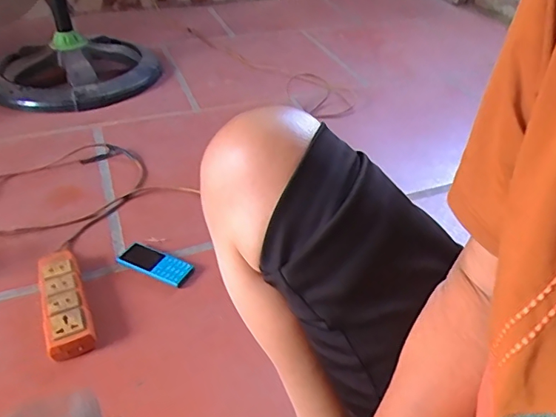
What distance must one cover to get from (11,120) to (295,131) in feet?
3.759

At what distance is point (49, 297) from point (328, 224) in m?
0.576

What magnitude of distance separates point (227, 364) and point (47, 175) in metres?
0.638

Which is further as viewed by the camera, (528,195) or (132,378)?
(132,378)

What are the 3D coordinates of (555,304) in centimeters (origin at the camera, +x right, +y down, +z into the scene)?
(13.1, 4.5, 22.7)

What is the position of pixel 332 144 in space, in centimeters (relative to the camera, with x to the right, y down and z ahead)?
(4.1, -4.8, 36.3)

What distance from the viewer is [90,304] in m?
0.745

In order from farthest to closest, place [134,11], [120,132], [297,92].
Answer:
[134,11] → [297,92] → [120,132]

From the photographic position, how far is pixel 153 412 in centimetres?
62.2

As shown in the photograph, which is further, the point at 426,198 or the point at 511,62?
the point at 426,198

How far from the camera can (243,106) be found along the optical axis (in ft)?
4.425

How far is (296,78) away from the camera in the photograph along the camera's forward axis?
129.1 centimetres

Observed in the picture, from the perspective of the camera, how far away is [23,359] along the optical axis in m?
0.692

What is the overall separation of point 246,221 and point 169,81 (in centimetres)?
121.4

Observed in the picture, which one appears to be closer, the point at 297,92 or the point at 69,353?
the point at 69,353

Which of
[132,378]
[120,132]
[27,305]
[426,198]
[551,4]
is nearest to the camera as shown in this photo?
[551,4]

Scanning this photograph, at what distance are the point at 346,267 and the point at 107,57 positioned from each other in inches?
50.17

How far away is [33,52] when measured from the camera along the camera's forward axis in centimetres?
127.2

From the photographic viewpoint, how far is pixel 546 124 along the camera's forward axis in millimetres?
217

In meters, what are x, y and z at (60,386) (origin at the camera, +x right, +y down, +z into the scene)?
(-0.296, 0.242, 0.675)

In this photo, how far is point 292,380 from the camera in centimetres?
41.6

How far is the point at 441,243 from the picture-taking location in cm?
37.8

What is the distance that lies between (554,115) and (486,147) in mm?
73
